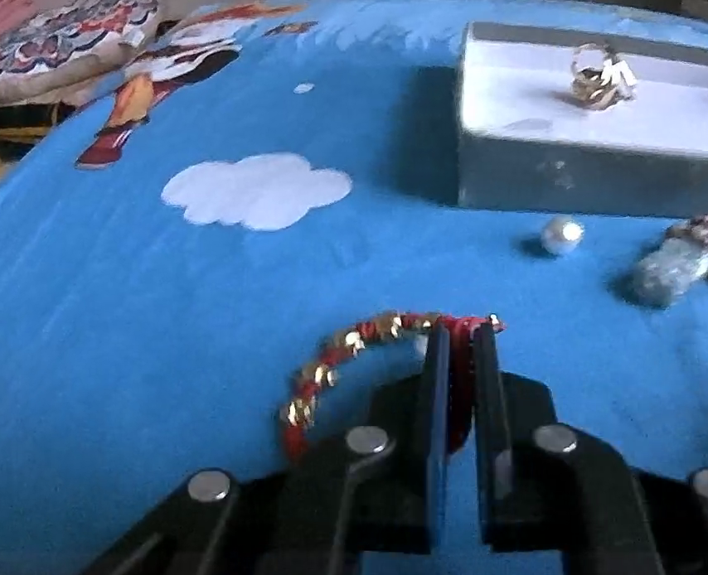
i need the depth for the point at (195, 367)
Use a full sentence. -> Relative to the camera, the point at (195, 367) sits at a depth of 15.2cm.
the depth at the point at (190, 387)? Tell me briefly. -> The depth at the point at (190, 387) is 14.7cm.
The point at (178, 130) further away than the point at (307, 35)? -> No
